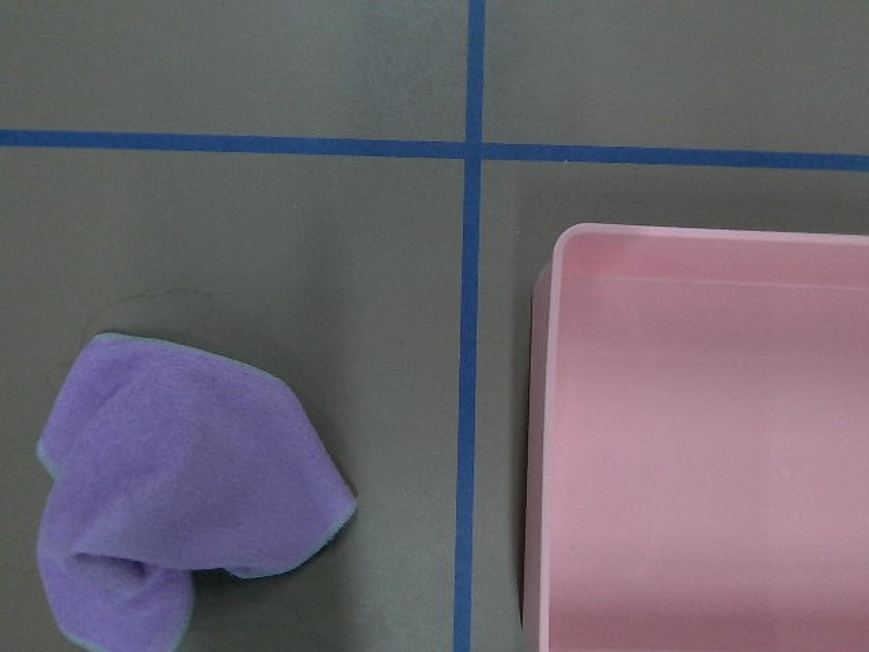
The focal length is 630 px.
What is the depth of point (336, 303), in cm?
37.2
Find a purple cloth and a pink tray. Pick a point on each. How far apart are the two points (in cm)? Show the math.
Purple cloth: pixel (188, 462), depth ≈ 31.6 cm
Pink tray: pixel (698, 438), depth ≈ 37.1 cm
Gap across the image ≈ 28.0 cm
Depth gap = 37.1 - 31.6 = 5.5 cm
Straight-line distance = √(gap across the image² + depth gap²) = √(28.0² + 5.5²) = 28.5 cm
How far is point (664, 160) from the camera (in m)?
0.38
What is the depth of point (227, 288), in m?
0.37
